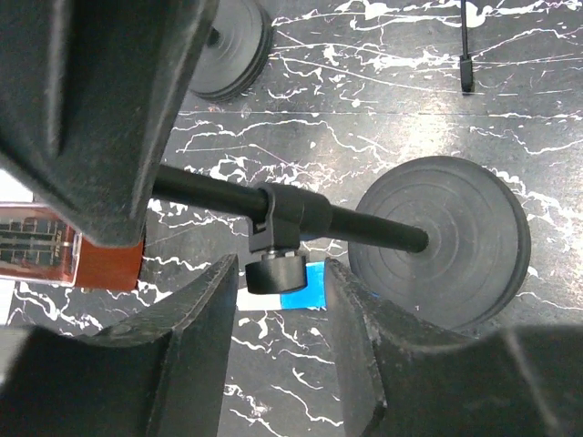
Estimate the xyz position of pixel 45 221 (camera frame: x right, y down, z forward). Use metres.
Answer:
(-0.216, 0.000, 0.318)

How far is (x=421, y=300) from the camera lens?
0.713 ft

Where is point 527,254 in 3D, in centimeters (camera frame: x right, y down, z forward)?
(13.4, 1.8, 19.5)

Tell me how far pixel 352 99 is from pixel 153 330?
0.269m

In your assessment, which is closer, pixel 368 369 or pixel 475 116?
pixel 368 369

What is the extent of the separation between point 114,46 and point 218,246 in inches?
10.84

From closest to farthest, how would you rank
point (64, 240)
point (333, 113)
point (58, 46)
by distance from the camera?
point (58, 46) → point (333, 113) → point (64, 240)

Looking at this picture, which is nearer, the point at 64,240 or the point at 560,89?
the point at 560,89

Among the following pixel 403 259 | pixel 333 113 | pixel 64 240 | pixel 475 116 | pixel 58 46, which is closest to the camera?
pixel 58 46

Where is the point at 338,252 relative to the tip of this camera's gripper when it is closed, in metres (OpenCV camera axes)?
(0.045, 0.007, 0.136)

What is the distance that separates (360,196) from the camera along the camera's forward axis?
0.930 ft

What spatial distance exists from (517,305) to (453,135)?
0.406ft

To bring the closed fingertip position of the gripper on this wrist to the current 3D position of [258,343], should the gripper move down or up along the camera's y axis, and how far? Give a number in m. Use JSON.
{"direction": "down", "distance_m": 0.088}

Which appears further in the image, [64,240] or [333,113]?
[64,240]

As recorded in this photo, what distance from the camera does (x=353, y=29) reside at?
30.2 cm

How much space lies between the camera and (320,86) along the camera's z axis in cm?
31.1

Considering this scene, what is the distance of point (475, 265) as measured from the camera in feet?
0.660

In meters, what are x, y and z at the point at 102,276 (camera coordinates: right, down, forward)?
(-0.180, 0.054, 0.350)

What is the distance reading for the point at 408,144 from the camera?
27.1cm

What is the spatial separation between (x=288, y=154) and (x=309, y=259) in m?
0.095

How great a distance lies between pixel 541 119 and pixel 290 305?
220 mm

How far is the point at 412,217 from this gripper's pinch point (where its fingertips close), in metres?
0.115

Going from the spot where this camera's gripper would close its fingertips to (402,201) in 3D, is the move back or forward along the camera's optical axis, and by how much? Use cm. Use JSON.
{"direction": "forward", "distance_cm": 8.2}

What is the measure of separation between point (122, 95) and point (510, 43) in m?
0.274

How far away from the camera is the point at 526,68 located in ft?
0.790

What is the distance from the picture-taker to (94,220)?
0.322 feet

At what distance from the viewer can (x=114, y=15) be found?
2.72 inches
